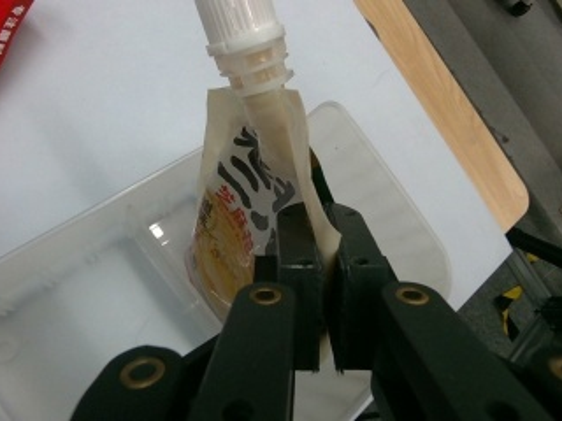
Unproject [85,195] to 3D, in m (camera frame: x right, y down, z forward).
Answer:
(-0.120, -0.009, 0.234)

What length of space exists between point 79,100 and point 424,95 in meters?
0.317

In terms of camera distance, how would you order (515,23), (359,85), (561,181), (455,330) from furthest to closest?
(515,23) > (561,181) > (359,85) > (455,330)

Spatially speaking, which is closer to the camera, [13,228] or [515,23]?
[13,228]

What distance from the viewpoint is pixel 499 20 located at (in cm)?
148.0

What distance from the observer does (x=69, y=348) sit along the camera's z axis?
21.2 centimetres

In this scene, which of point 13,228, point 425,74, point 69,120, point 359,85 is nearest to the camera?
point 13,228

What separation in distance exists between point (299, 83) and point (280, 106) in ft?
0.800

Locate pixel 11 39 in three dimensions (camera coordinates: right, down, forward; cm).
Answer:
(-16.1, -10.2, 22.6)

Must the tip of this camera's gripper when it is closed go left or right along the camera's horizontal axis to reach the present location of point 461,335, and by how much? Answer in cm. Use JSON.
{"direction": "right", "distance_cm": 1.9}

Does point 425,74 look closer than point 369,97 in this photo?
No

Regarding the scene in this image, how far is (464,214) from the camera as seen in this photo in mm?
344

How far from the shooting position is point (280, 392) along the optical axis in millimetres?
49

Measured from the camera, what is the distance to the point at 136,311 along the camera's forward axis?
229mm

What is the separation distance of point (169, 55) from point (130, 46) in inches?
1.05

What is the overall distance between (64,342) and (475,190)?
0.349m

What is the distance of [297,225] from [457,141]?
1.160ft

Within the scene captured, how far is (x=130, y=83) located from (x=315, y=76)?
14.7cm

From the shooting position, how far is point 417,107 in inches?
14.00

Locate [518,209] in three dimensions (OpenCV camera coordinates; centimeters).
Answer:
(25.1, -0.1, 39.9)

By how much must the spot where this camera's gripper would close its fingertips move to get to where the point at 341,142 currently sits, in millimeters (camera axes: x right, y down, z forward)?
(25, -45, 104)

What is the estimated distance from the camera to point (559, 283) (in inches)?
48.04

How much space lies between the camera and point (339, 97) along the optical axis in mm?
325

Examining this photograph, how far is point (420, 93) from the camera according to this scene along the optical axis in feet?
1.277

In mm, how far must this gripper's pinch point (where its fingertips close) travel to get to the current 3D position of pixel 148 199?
133

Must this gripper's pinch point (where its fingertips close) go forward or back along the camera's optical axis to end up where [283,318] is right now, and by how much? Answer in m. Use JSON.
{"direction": "back", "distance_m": 0.049}

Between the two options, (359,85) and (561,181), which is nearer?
(359,85)
